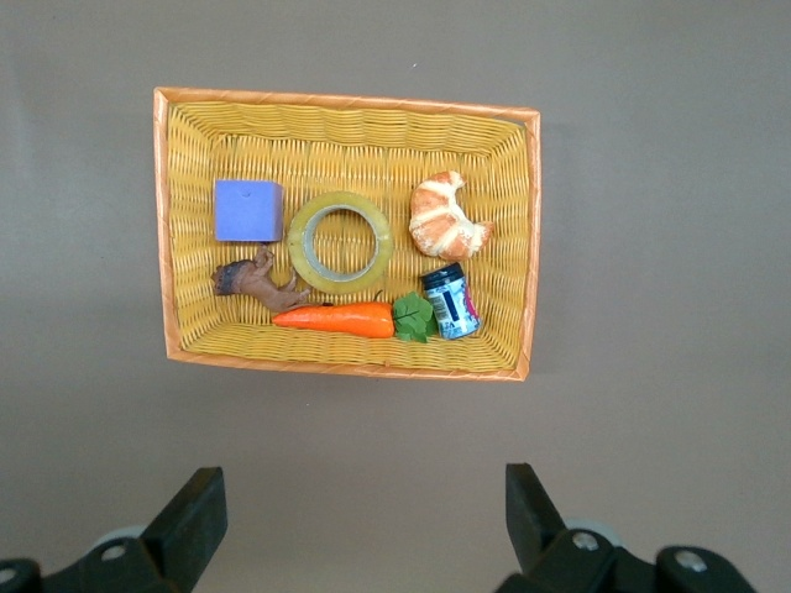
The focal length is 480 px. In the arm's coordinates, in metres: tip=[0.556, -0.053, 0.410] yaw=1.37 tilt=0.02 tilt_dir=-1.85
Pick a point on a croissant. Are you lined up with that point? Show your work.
Croissant: at (443, 234)
Spot straight below the gripper: (393, 314)
Gap right in the image ≈ 0.055 m
Gap up in the image ≈ 0.087 m
Image right, in the arm's axes = (cos(yaw), sin(yaw)) = (cos(1.37), sin(1.37)) = (0.199, 0.980)
Image up, in the arm's axes = (-sin(yaw), cos(yaw)) = (-0.980, 0.199)
Move = gap right · image right + gap up · image up = 0.055 · (0.199, 0.980) + 0.087 · (-0.980, 0.199) = (-0.074, 0.071) m
Target = tip + move = (0.556, -0.053) + (-0.074, 0.071) = (0.482, 0.018) m
Length of the move = √((-0.074)² + 0.071²) = 0.103 m
Lined up (within 0.02 m)? 0.103 ≥ 0.02, so no
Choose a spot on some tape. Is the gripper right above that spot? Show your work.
Tape: at (334, 283)
Spot straight below the gripper: (393, 314)
Gap right in the image ≈ -0.064 m
Gap up in the image ≈ 0.035 m
Image right, in the arm's axes = (cos(yaw), sin(yaw)) = (cos(1.37), sin(1.37)) = (0.199, 0.980)
Image up, in the arm's axes = (-sin(yaw), cos(yaw)) = (-0.980, 0.199)
Move = gap right · image right + gap up · image up = -0.064 · (0.199, 0.980) + 0.035 · (-0.980, 0.199) = (-0.047, -0.056) m
Target = tip + move = (0.556, -0.053) + (-0.047, -0.056) = (0.509, -0.109) m
Length of the move = √((-0.047)² + (-0.056)²) = 0.073 m
Lined up (within 0.02 m)? 0.073 ≥ 0.02, so no
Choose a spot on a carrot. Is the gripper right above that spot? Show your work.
Carrot: at (368, 320)
Spot straight below the gripper: (393, 314)
Gap right in the image ≈ -0.028 m
Gap up in the image ≈ -0.008 m
Image right, in the arm's axes = (cos(yaw), sin(yaw)) = (cos(1.37), sin(1.37)) = (0.199, 0.980)
Image up, in the arm's axes = (-sin(yaw), cos(yaw)) = (-0.980, 0.199)
Move = gap right · image right + gap up · image up = -0.028 · (0.199, 0.980) + (-0.008) · (-0.980, 0.199) = (0.002, -0.029) m
Target = tip + move = (0.556, -0.053) + (0.002, -0.029) = (0.558, -0.082) m
Length of the move = √(0.002² + (-0.029)²) = 0.029 m
Lined up (within 0.02 m)? 0.029 ≥ 0.02, so no
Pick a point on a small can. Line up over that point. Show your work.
Small can: at (446, 287)
Spot straight below the gripper: (393, 314)
Gap right in the image ≈ 0.058 m
Gap up in the image ≈ 0.029 m
Image right, in the arm's axes = (cos(yaw), sin(yaw)) = (cos(1.37), sin(1.37)) = (0.199, 0.980)
Image up, in the arm's axes = (-sin(yaw), cos(yaw)) = (-0.980, 0.199)
Move = gap right · image right + gap up · image up = 0.058 · (0.199, 0.980) + 0.029 · (-0.980, 0.199) = (-0.017, 0.063) m
Target = tip + move = (0.556, -0.053) + (-0.017, 0.063) = (0.539, 0.010) m
Length of the move = √((-0.017)² + 0.063²) = 0.065 m
Lined up already (within 0.02 m)? 0.065 ≥ 0.02, so no
